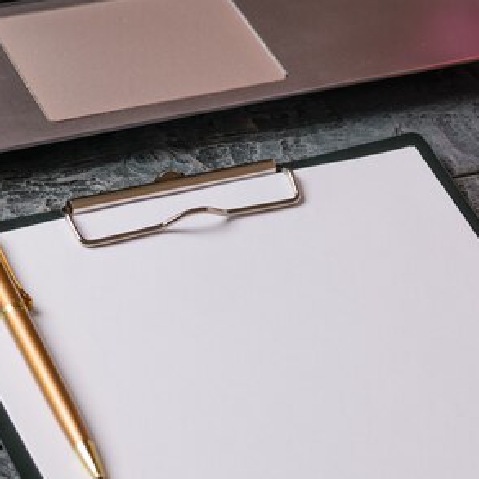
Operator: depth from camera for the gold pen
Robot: 772 millimetres
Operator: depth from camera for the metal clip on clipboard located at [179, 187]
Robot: 855 millimetres
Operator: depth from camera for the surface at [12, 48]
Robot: 905 millimetres
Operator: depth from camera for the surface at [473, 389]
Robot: 791 millimetres
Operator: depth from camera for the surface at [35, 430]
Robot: 750 millimetres
